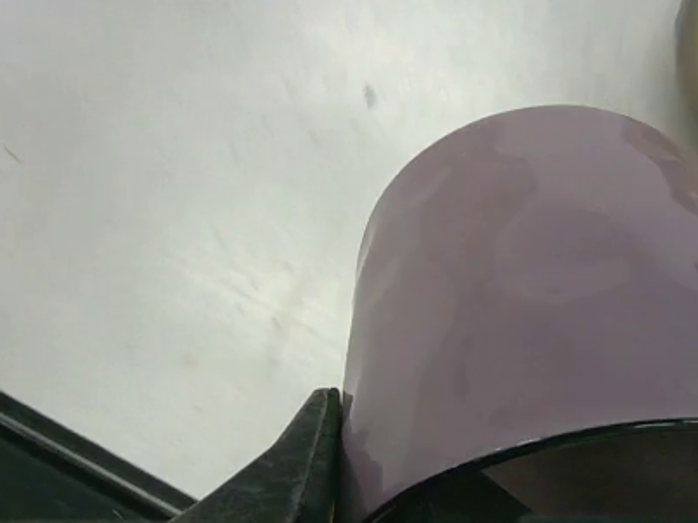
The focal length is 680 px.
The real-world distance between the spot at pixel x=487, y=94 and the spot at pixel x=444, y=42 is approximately 29 millimeters.
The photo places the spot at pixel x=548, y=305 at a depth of 92 millimeters.
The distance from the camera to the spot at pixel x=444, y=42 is 297 millimeters.
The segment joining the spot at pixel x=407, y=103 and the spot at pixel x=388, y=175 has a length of 32 millimeters.
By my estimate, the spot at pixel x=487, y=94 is 295 millimeters from the camera.
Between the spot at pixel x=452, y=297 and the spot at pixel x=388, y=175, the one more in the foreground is the spot at pixel x=452, y=297.
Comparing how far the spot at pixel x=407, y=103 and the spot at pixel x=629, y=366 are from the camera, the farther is the spot at pixel x=407, y=103.
